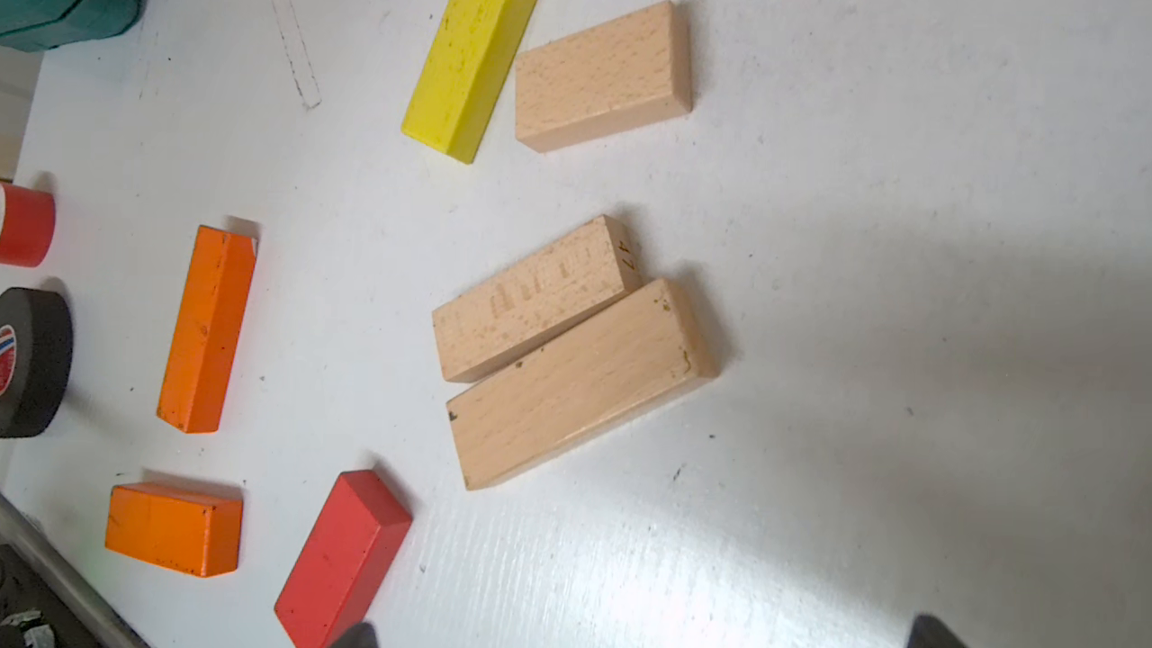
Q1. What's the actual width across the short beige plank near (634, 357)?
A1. 3.0 cm

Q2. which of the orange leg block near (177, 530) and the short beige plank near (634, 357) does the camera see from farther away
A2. The orange leg block

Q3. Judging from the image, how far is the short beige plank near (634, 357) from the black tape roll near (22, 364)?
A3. 41.2 cm

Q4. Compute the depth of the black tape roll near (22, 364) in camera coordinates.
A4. 36.4 cm

